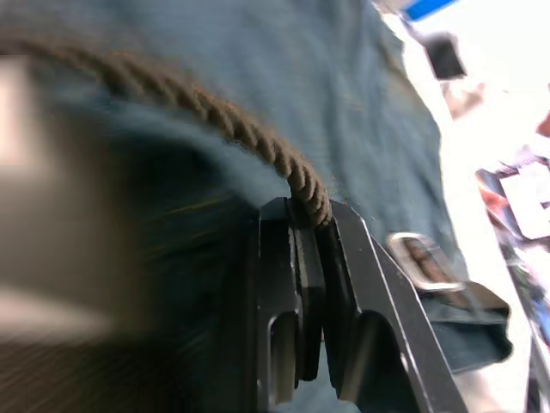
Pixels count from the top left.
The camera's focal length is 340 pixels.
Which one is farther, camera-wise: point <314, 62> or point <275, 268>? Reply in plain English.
Point <314, 62> sits farther back.
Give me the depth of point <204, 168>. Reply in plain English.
Close to 98 millimetres.
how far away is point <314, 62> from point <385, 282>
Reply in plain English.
Straight line: 181 millimetres.
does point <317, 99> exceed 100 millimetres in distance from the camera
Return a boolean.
True
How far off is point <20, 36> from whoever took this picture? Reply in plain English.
Somewhere near 70 millimetres.
